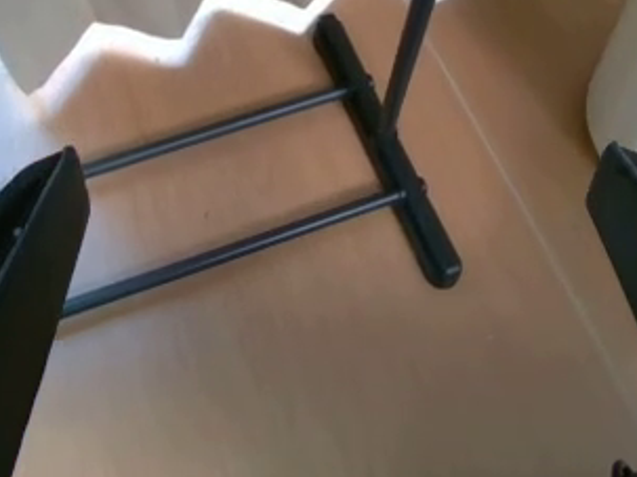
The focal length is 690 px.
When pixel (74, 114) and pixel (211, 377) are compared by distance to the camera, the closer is pixel (211, 377).
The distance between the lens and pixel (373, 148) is 0.900m.
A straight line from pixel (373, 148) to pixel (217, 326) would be 0.306m long.
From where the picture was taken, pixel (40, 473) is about 0.729m away.
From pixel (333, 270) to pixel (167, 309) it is 0.203m.
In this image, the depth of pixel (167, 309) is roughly 0.808m.
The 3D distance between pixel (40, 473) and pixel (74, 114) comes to 0.451m.
